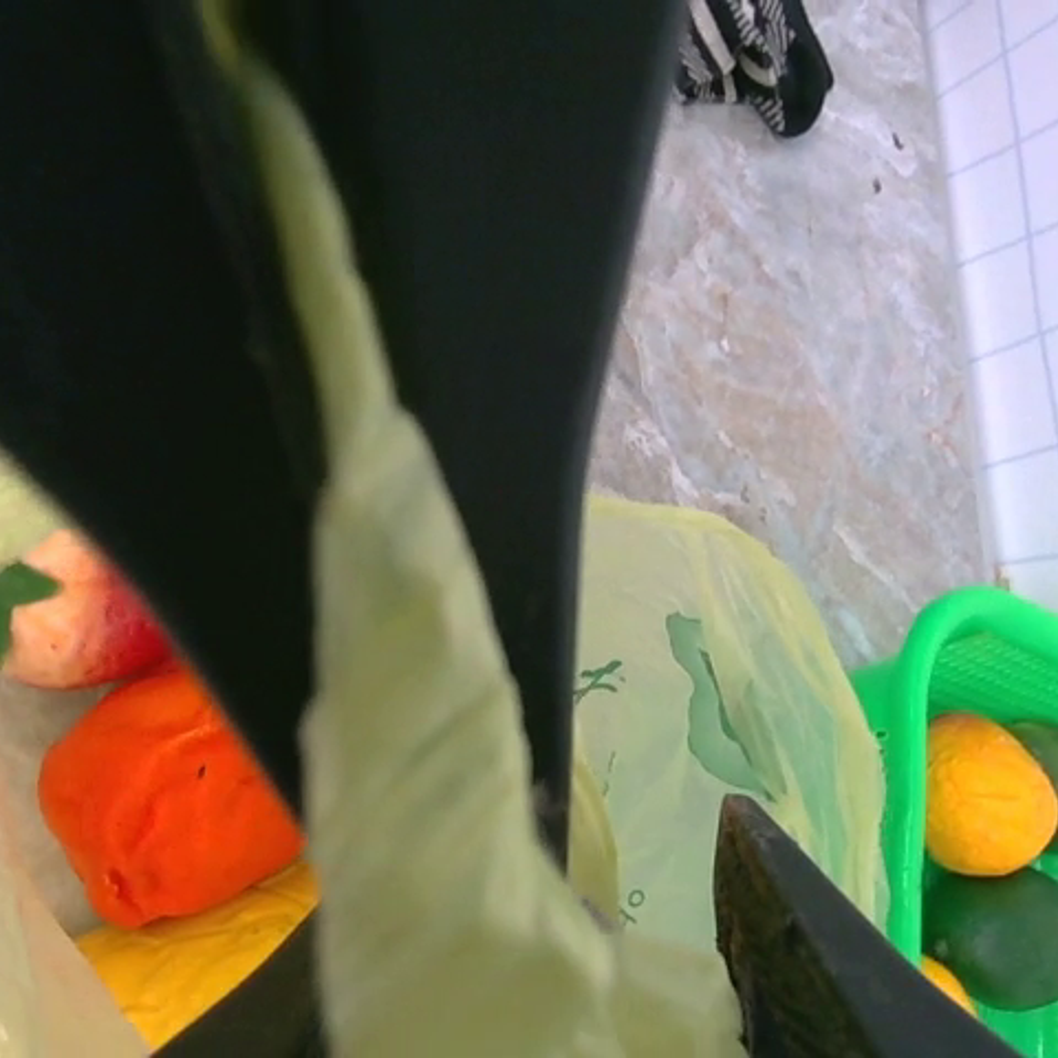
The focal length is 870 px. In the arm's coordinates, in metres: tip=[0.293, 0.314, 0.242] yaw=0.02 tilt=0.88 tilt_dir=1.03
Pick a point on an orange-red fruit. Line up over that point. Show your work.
Orange-red fruit: at (159, 805)
Going straight down, the gripper lands at: (250, 792)
Error right in the image ≈ -0.023 m
Error up in the image ≈ -0.003 m
Image right, in the arm's axes = (cos(yaw), sin(yaw)) = (cos(0.02), sin(0.02)) = (1.000, 0.020)
Image up, in the arm's axes = (-sin(yaw), cos(yaw)) = (-0.020, 1.000)
Move = error right × image right + error up × image up = -0.023 × (1.000, 0.020) + (-0.003) × (-0.020, 1.000) = (-0.023, -0.003) m
New position = tip + move = (0.293, 0.314) + (-0.023, -0.003) = (0.270, 0.311) m
Distance to move = √((-0.023)² + (-0.003)²) = 0.023 m
Lined up already (within 0.02 m)? 0.023 ≥ 0.02, so no
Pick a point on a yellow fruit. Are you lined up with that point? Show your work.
Yellow fruit: at (206, 966)
Going straight down, the gripper lands at: (250, 792)
Error right in the image ≈ -0.004 m
Error up in the image ≈ -0.048 m
Image right, in the arm's axes = (cos(yaw), sin(yaw)) = (cos(0.02), sin(0.02)) = (1.000, 0.020)
Image up, in the arm's axes = (-sin(yaw), cos(yaw)) = (-0.020, 1.000)
Move = error right × image right + error up × image up = -0.004 × (1.000, 0.020) + (-0.048) × (-0.020, 1.000) = (-0.003, -0.048) m
New position = tip + move = (0.293, 0.314) + (-0.003, -0.048) = (0.290, 0.266) m
Distance to move = √((-0.003)² + (-0.048)²) = 0.048 m
Lined up (within 0.02 m)? 0.048 ≥ 0.02, so no
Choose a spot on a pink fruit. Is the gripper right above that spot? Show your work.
Pink fruit: at (71, 624)
Going straight down, the gripper lands at: (250, 792)
Error right in the image ≈ -0.048 m
Error up in the image ≈ 0.045 m
Image right, in the arm's axes = (cos(yaw), sin(yaw)) = (cos(0.02), sin(0.02)) = (1.000, 0.020)
Image up, in the arm's axes = (-sin(yaw), cos(yaw)) = (-0.020, 1.000)
Move = error right × image right + error up × image up = -0.048 × (1.000, 0.020) + 0.045 × (-0.020, 1.000) = (-0.049, 0.044) m
New position = tip + move = (0.293, 0.314) + (-0.049, 0.044) = (0.244, 0.358) m
Distance to move = √((-0.049)² + 0.044²) = 0.066 m
Lined up (within 0.02 m)? 0.066 ≥ 0.02, so no
